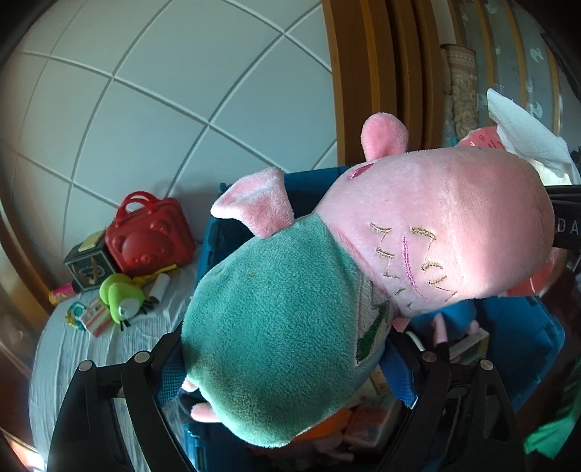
farther from viewpoint pixel 123,377 vs pixel 391,132 = pixel 391,132
3D distance between pixel 210,151 and pixel 123,377 (centimetres) = 76.7
pixel 191,321 distance from lens (centimetres) = 8.4
pixel 224,327 z distance from camera (centimetres) = 7.6
farther from camera (pixel 210,151 vs pixel 180,352) = pixel 210,151
dist pixel 224,327 to pixel 324,86 (centimetres) = 85.7
pixel 324,86 z distance from camera (centimetres) = 65.3
